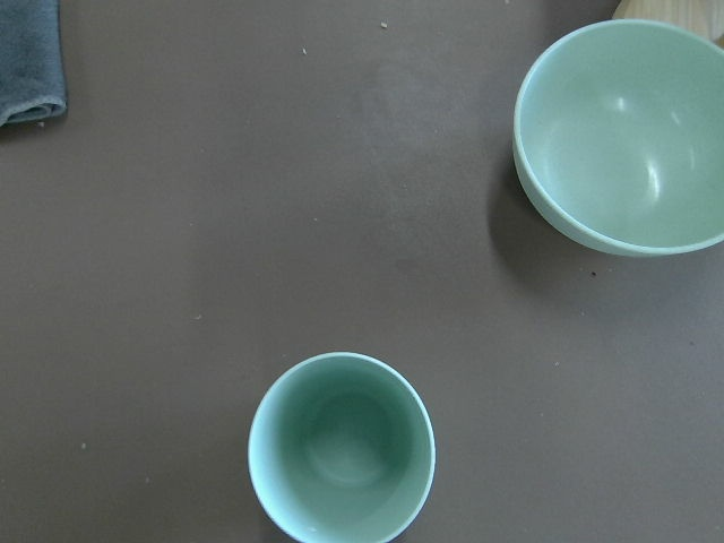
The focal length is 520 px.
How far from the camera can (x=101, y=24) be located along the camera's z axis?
0.362m

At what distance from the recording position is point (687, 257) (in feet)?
1.020

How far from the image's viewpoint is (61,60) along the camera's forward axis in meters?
0.353

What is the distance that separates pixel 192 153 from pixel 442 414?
8.80 inches

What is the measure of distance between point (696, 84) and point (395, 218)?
0.606 feet

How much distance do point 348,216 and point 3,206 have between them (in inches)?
8.65

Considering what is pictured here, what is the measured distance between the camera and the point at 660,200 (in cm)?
30.8

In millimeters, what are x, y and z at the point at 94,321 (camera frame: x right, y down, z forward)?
(-160, 31, 312)

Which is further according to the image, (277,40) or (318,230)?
(277,40)

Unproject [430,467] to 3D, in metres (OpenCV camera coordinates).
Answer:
(0.027, 0.078, 0.207)

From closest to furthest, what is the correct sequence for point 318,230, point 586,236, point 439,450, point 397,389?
1. point 397,389
2. point 586,236
3. point 439,450
4. point 318,230

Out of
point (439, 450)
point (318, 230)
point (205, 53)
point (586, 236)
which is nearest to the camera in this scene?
point (586, 236)

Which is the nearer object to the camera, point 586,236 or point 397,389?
point 397,389

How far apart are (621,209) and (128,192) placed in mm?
304

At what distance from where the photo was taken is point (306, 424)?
28.8 centimetres

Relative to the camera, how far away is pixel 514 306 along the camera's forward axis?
12.08 inches

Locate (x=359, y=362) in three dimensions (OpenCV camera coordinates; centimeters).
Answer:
(-0.2, 4.1, 22.8)

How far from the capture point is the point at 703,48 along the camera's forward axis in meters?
0.283

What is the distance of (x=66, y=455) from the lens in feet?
0.963

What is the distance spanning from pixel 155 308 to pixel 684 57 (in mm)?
335

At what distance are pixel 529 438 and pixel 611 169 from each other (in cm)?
16.8

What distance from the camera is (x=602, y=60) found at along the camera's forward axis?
11.86 inches

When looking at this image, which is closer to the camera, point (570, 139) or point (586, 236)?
point (586, 236)
